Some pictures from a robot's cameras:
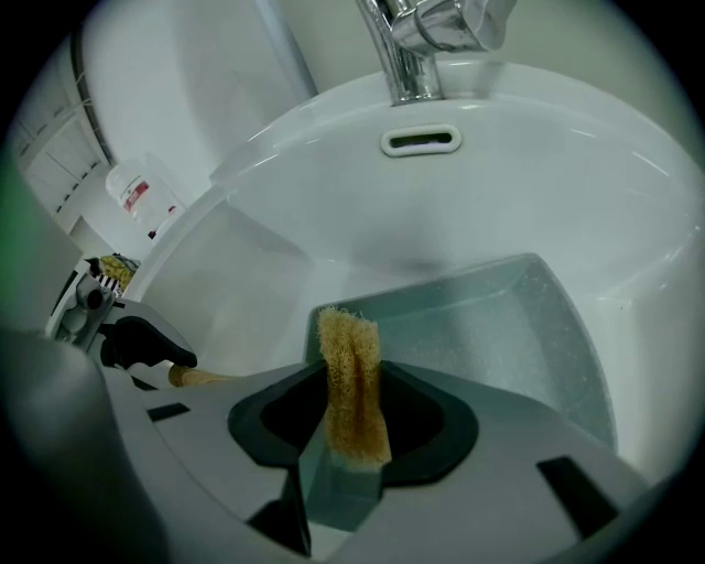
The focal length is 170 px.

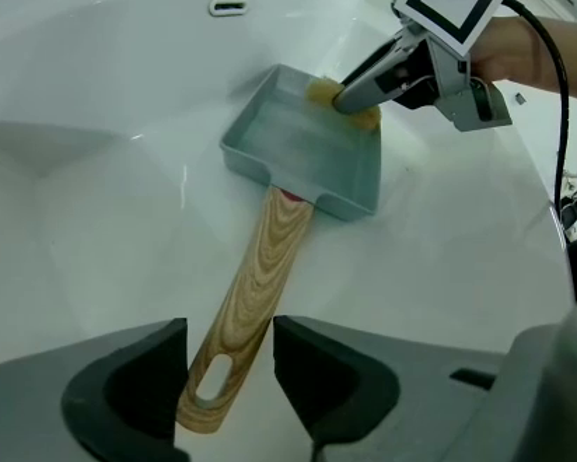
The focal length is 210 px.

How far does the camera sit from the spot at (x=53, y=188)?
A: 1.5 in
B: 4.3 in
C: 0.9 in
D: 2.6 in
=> B
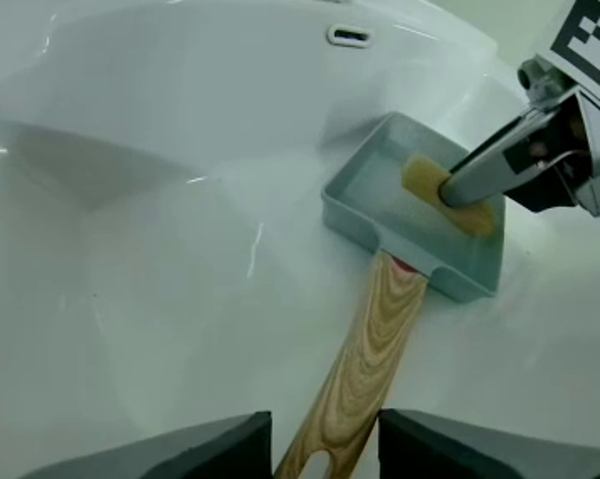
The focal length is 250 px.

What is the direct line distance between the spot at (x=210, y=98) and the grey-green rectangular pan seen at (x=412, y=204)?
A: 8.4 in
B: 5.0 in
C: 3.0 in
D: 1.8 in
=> A
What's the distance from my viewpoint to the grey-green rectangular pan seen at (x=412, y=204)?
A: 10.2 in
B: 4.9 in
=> A
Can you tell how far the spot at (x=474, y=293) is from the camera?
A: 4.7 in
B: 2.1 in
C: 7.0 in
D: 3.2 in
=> C
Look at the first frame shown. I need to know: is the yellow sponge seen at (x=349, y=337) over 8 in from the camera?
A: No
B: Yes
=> A
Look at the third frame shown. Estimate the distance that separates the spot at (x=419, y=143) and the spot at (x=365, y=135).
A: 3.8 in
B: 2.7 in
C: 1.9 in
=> B
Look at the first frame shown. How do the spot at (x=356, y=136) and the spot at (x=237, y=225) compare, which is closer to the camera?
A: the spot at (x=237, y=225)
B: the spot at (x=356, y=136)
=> B
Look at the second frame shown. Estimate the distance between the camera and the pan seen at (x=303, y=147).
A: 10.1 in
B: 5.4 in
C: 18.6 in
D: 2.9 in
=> A
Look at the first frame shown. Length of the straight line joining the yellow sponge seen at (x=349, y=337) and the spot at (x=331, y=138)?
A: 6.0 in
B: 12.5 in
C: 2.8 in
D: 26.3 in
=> A
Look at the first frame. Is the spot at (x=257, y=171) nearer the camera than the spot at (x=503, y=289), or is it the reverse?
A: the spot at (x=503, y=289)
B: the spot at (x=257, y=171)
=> A
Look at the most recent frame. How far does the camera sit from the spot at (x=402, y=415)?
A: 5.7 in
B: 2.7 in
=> B
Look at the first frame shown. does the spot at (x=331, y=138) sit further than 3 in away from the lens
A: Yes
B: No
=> A
